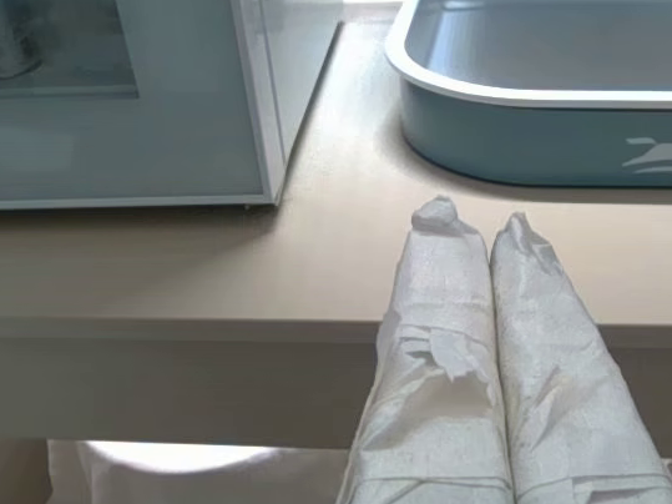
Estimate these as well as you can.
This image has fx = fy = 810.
What's nearer the camera in this picture, the spot at [262, 243] or the spot at [196, 495]? Answer in JSON.

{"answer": "spot at [262, 243]"}

What's the range from the camera to the spot at [41, 436] in m? Roughly is fine. Answer in JSON.

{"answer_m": 0.50}

Tell me how far into the scene the spot at [77, 155] sits, measured from the camera. Answer in m. Roughly is fine. Answer in JSON.

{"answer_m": 0.48}

Is the spot at [111, 179] nearer than 0.3 meters to the camera or not? Answer in JSON.

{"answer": false}

If I'm looking through this camera, how far away is the spot at [46, 337] in m? Roughly is fine. Answer in JSON.

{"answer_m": 0.44}

In this picture, how far from the camera is the spot at [105, 189] in m? Roughly is fine. Answer in JSON.

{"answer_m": 0.49}

